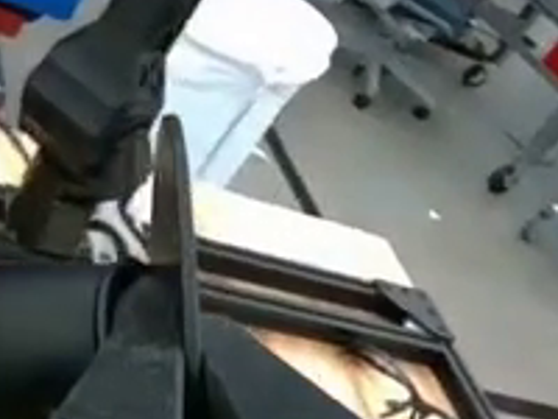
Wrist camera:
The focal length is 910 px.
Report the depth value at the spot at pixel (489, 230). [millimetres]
3378 mm
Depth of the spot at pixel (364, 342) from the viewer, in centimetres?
76.2 cm
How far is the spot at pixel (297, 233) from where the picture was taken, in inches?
33.9 in
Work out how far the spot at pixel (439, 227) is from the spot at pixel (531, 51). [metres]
1.176 m
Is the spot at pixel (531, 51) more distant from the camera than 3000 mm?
yep
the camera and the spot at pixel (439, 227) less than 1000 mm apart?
nope
